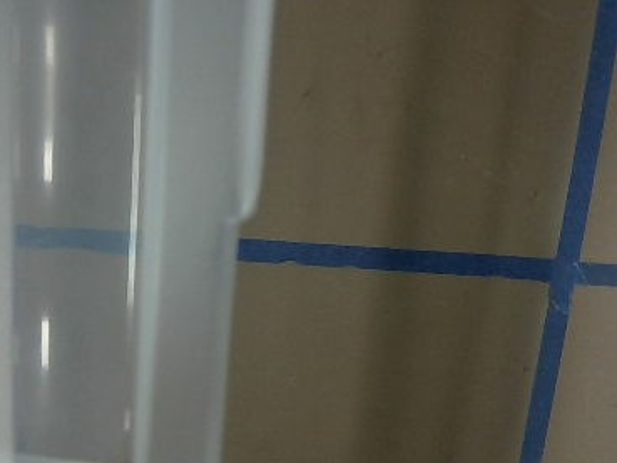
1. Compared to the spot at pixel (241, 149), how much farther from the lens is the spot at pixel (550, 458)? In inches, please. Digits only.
1.8
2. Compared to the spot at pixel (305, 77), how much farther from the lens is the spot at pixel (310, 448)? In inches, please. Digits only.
1.9
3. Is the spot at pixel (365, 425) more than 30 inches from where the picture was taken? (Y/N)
N
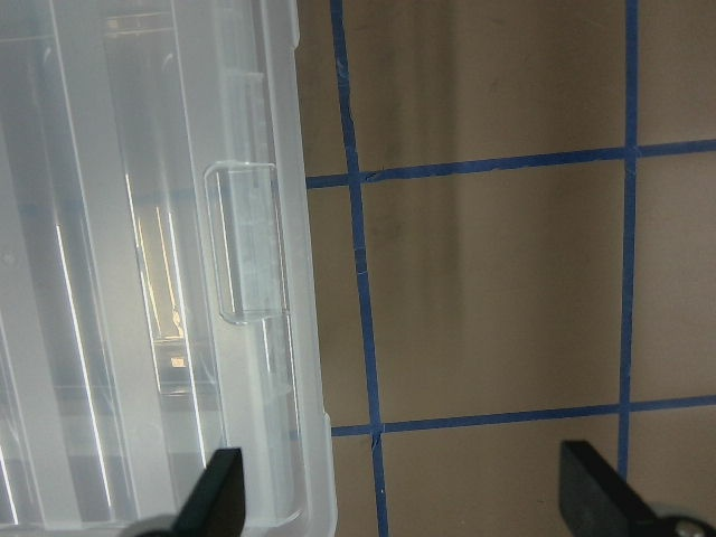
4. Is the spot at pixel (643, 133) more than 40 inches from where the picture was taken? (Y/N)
N
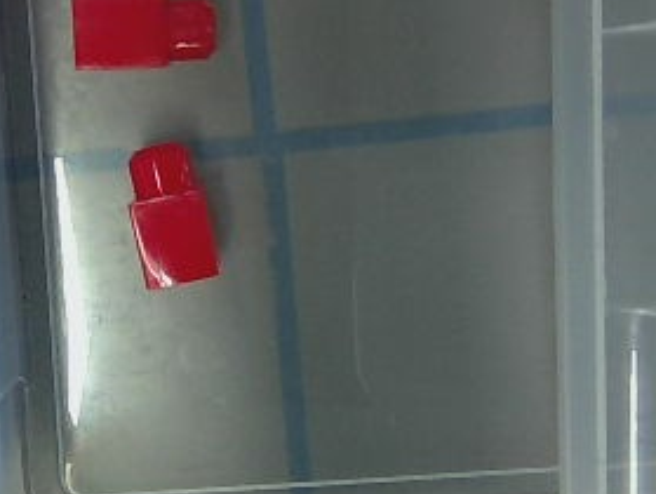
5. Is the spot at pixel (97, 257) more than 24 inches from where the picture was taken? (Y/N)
N
